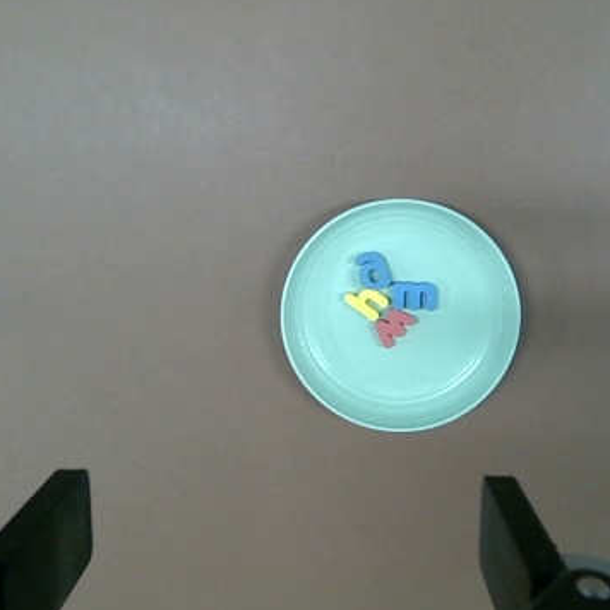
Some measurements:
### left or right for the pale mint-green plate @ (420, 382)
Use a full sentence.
Relative to my fingers, the pale mint-green plate @ (420, 382) is on my right.

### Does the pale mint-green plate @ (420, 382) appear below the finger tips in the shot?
No.

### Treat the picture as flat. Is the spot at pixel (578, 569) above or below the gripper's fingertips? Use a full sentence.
In the picture, the spot at pixel (578, 569) is below the gripper's fingertips.

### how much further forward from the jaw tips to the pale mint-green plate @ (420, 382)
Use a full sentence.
Looking down the gripper's axis, the fingertips are behind the pale mint-green plate @ (420, 382) by 16.4 inches.

